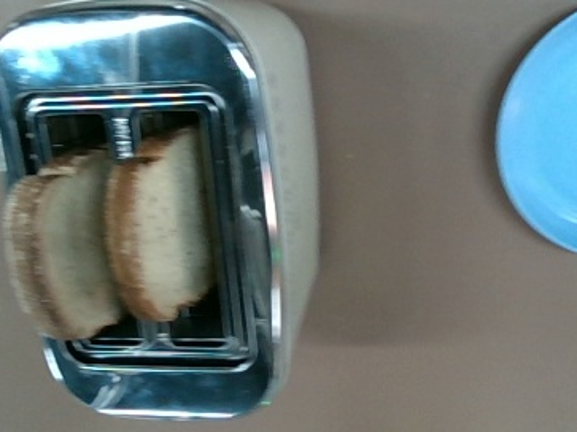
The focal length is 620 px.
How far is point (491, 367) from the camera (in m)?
0.55
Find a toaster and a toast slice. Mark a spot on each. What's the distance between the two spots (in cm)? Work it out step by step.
Toaster: at (110, 67), depth ≈ 30.9 cm
Toast slice: at (53, 216), depth ≈ 31.0 cm
Gap in the image plane ≈ 8.1 cm
Depth gap = 31.0 - 30.9 = 0.1 cm
Straight-line distance = √(gap in the image plane² + depth gap²) = √(8.1² + 0.1²) = 8.1 cm
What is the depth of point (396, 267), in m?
0.53
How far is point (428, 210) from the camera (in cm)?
50.5
